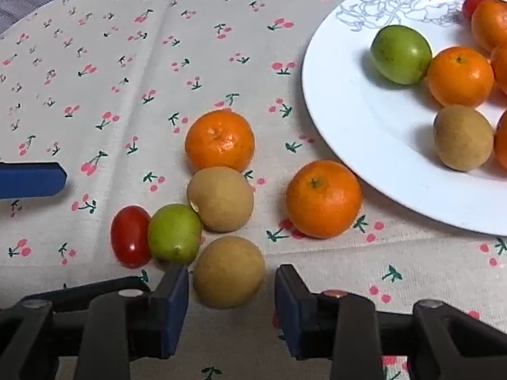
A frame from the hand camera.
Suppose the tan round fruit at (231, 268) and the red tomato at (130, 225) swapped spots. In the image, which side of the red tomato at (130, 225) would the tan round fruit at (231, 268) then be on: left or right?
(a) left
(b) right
a
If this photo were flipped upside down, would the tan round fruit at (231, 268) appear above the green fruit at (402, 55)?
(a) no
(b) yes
b
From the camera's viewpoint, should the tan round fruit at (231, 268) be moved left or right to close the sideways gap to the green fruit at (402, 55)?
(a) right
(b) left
a
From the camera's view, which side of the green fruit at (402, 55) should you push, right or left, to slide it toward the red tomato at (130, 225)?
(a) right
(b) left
a
